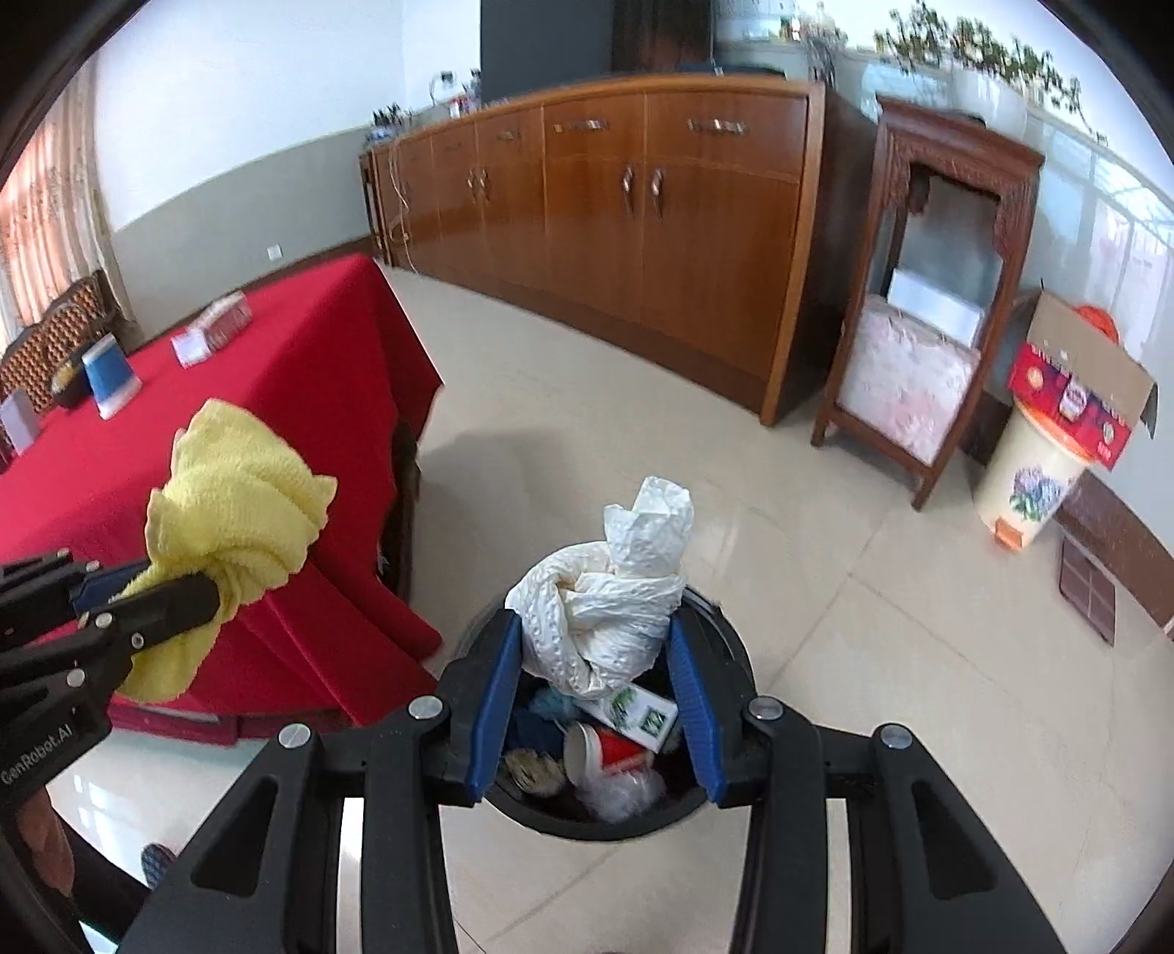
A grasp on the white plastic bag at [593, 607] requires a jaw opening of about 4 cm.
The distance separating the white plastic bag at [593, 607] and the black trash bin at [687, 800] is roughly 24 cm.
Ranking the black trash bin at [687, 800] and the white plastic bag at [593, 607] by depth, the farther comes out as the black trash bin.
